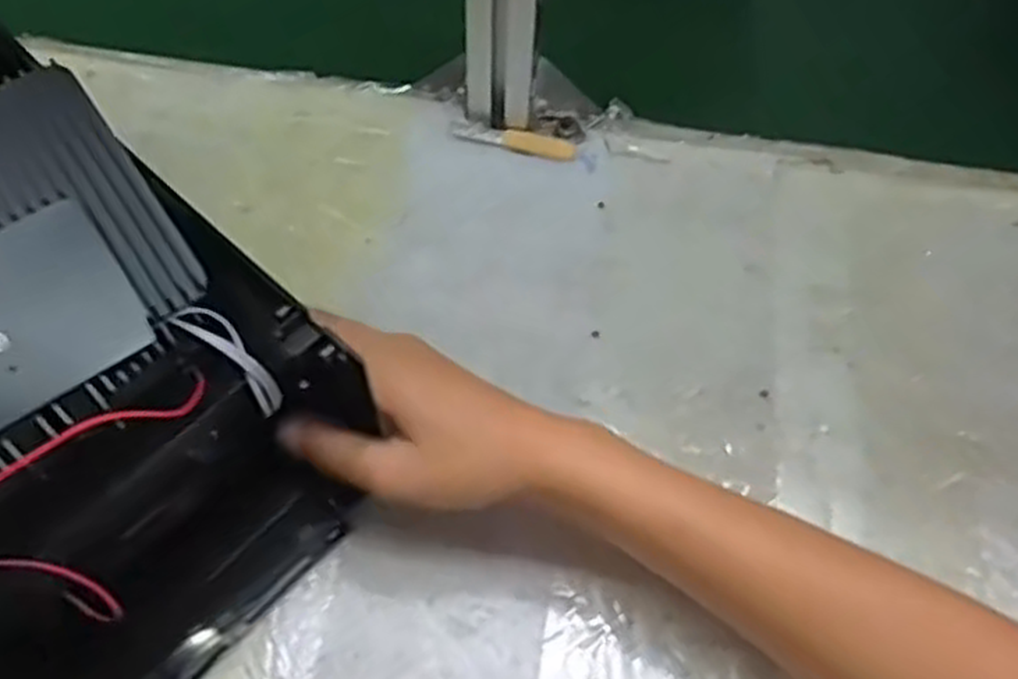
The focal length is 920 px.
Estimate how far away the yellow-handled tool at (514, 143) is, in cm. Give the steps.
Opposite edges: (452, 128), (578, 153)
True span parallel to the image plane: about 8.3 cm
Apparent span = sqrt((578 - 452)^2 + (153 - 128)^2) = 128 px
Distance = focal length * true span / apparent span = 920 * 8.3 / 128 = 59.7 cm
